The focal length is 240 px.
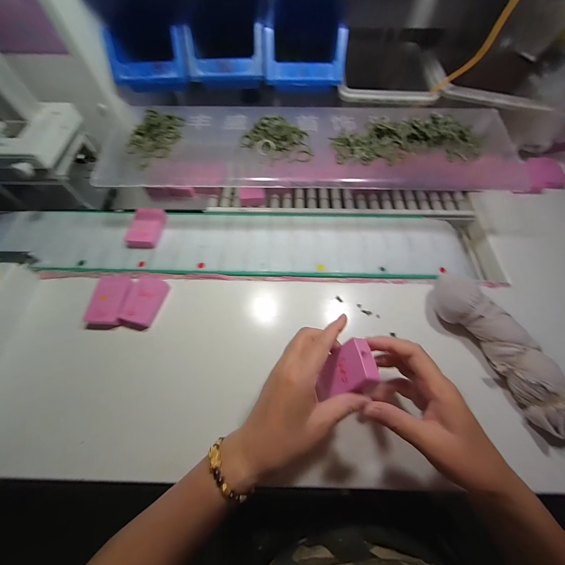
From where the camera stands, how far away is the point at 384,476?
26.8 cm

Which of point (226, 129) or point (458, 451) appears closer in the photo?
point (458, 451)

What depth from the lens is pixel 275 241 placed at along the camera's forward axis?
399 mm

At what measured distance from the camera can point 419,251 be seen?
1.270 feet

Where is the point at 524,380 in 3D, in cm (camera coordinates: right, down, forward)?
(28.0, 11.4, 27.6)

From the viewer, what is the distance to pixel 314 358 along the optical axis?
22.0 cm

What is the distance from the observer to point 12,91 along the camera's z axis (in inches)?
13.74

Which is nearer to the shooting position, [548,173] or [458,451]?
[458,451]

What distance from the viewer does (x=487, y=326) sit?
11.62 inches

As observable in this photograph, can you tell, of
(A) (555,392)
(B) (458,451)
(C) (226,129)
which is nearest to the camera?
(B) (458,451)

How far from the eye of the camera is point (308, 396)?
0.210 metres

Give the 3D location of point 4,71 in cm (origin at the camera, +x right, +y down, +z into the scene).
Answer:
(-39.0, -29.6, 33.6)

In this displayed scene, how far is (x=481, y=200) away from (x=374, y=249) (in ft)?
0.816

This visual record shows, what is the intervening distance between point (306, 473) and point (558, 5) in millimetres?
720

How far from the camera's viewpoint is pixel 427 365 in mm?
222

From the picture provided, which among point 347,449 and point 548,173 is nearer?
point 347,449

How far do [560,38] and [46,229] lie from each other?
879 millimetres

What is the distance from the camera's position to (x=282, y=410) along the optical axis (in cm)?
20.4

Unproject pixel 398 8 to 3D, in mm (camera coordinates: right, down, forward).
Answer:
(207, -488, 426)

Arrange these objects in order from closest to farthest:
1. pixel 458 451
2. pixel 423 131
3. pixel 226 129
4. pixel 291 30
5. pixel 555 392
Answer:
pixel 458 451 → pixel 555 392 → pixel 423 131 → pixel 226 129 → pixel 291 30

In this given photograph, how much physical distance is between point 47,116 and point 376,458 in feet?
2.184

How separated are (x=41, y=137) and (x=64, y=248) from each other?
163 mm

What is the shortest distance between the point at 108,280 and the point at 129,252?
57 mm
